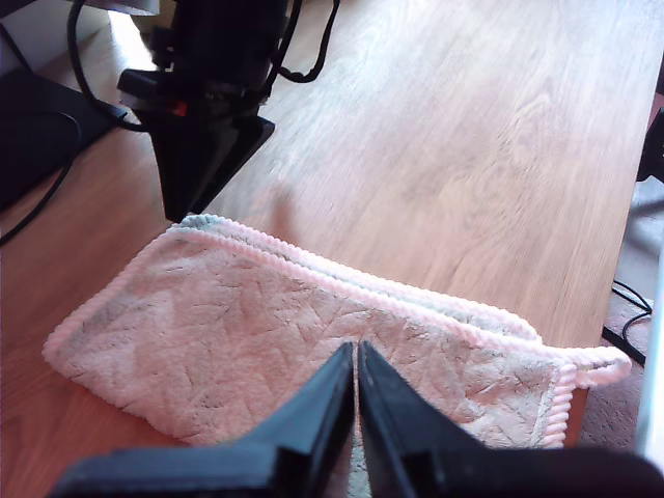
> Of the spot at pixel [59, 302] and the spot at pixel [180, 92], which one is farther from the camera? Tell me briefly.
Looks like the spot at pixel [59, 302].
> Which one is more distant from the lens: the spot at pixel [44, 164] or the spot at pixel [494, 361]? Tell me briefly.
The spot at pixel [44, 164] is further.
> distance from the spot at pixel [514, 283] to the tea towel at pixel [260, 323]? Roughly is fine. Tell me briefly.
approx 7 inches
